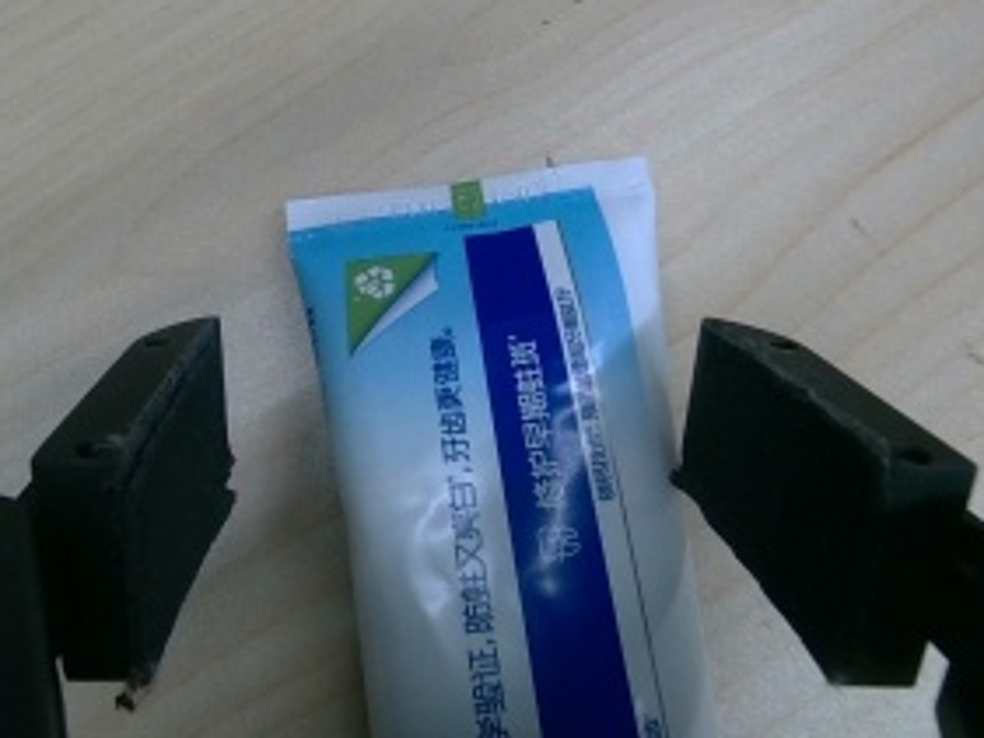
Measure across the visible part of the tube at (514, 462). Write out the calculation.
Physical span: about 4.2 cm
Opposite edges: (340, 481), (671, 446)
Apparent span = sqrt((671 - 340)^2 + (481 - 446)^2) = 333 px
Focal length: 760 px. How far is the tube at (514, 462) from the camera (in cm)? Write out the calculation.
Depth = focal length * physical span / apparent span = 760 * 4.2 / 333 = 9.6 cm
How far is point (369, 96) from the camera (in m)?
0.136
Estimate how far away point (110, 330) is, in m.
0.129
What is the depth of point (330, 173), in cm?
13.3
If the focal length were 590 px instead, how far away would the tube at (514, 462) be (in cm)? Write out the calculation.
Depth = focal length * physical span / apparent span = 590 * 4.2 / 333 = 7.4 cm
